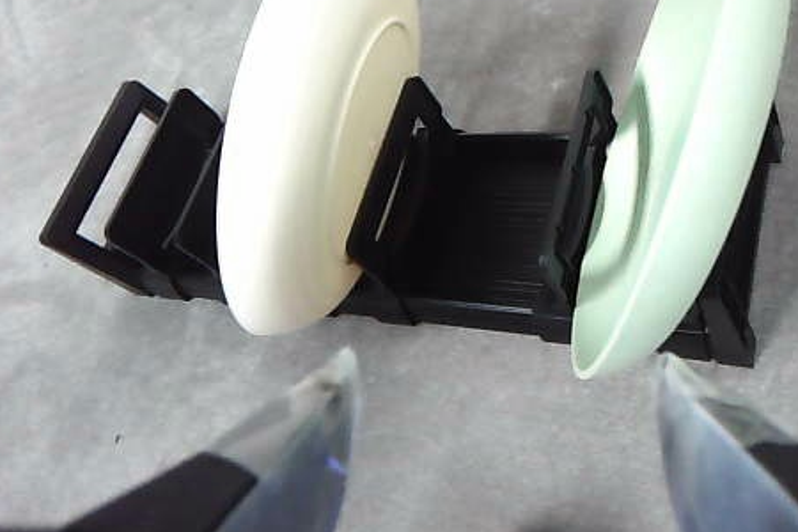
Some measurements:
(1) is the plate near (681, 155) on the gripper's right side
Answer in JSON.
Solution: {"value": true}
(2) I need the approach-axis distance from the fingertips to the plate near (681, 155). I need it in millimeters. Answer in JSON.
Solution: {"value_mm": 98}
